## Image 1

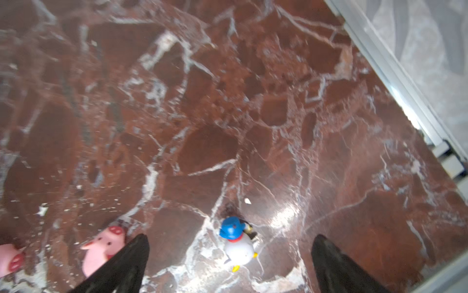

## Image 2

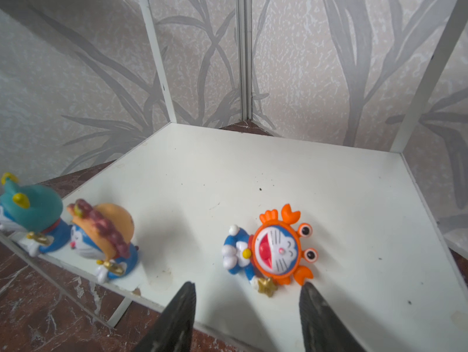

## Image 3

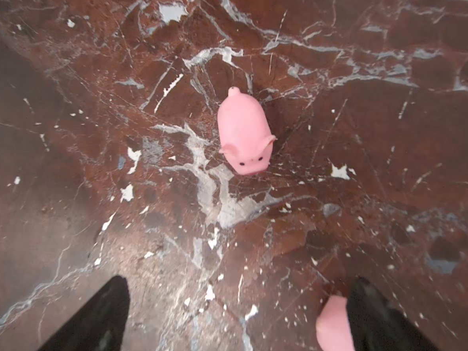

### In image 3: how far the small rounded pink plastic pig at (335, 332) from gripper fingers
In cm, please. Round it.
9 centimetres.

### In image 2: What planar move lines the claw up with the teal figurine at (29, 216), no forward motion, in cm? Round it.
12 centimetres to the left / 2 centimetres up.

